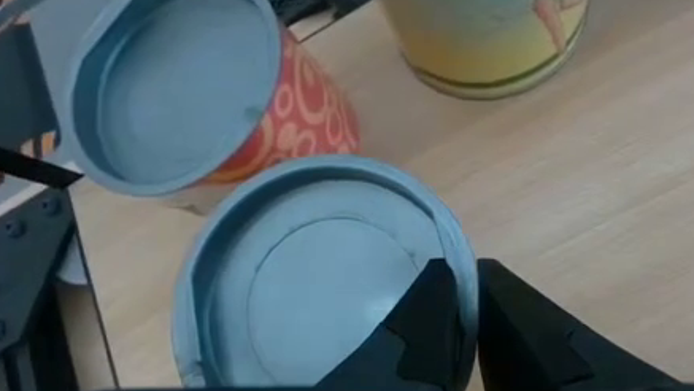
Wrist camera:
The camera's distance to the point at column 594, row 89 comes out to 161 mm.
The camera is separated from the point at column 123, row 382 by 198 mm.
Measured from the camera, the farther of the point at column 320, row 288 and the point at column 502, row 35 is the point at column 502, row 35.
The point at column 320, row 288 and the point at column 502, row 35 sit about 89 mm from each other.
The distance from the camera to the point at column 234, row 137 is 130 mm.
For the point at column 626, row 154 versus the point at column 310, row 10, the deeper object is the point at column 310, row 10.
